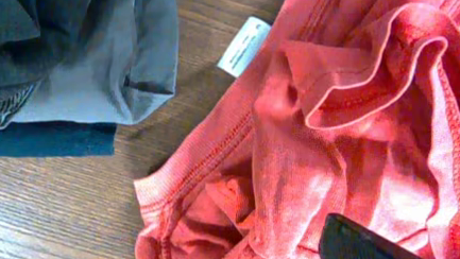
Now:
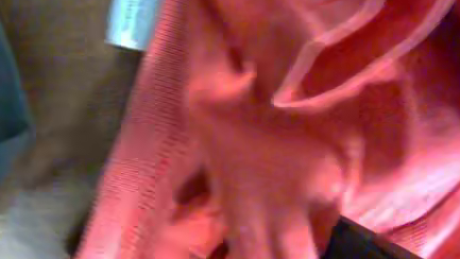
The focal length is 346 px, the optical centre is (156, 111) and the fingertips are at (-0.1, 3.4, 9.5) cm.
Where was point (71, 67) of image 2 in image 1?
[195, 74]
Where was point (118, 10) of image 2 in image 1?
[230, 51]
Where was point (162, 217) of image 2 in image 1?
[211, 172]
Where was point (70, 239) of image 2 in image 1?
[153, 166]
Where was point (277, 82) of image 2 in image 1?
[309, 110]
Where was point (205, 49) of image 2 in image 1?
[274, 82]
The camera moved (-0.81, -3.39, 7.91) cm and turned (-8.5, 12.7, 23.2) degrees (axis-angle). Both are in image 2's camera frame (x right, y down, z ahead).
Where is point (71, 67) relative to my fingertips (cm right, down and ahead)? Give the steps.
Same point in image 1: (195, 74)
Lens distortion: small
Corrected for the turn = (195, 74) rotated by (8.5, -12.7, -23.2) degrees = (91, 24)
Disparity in y = 24 - 67 = -43 px
Pixels from centre = 24 - 111 = -87 px
Depth = (focal length * move down - pixels from centre * move ahead) / disparity = (346 * (-3.39) - (-87) * 7.91) / (-43) = (-1172.94 - (-688.17)) / (-43) = -484.77 / (-43) = 11.3 cm
Right of the camera = (x - centre x) * depth / focal length = (71 - 156) * 11.3 / 346 = -2.8 cm
Down from the camera = (y - centre y) * depth / focal length = (67 - 111) * 11.3 / 346 = -1.4 cm
From the fingertips = (right, down, depth) - fingertips = (-2.8, -1.4, 11.3) - (-0.1, 3.4, 9.5) = (-2.7, -4.8, 1.8) cm
Is that point where the fingertips would close? no
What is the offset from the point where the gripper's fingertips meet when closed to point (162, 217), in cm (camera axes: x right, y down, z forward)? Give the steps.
Same point in image 1: (211, 172)
Lens distortion: small
Corrected for the turn = (211, 172) rotated by (8.5, -12.7, -23.2) degrees = (144, 110)
Disparity in y = 110 - 217 = -107 px
Pixels from centre = 110 - 111 = -1 px
Depth = (focal length * move down - pixels from centre * move ahead) / disparity = (346 * (-3.39) - (-1) * 7.91) / (-107) = (-1172.94 - (-7.91)) / (-107) = -1165.03 / (-107) = 10.9 cm
Right of the camera = (x - centre x) * depth / focal length = (162 - 156) * 10.9 / 346 = 0.2 cm
Down from the camera = (y - centre y) * depth / focal length = (217 - 111) * 10.9 / 346 = 3.3 cm
From the fingertips = (right, down, depth) - fingertips = (0.2, 3.3, 10.9) - (-0.1, 3.4, 9.5) = (0.3, -0.1, 1.4) cm
Is that point where the fingertips would close? maybe
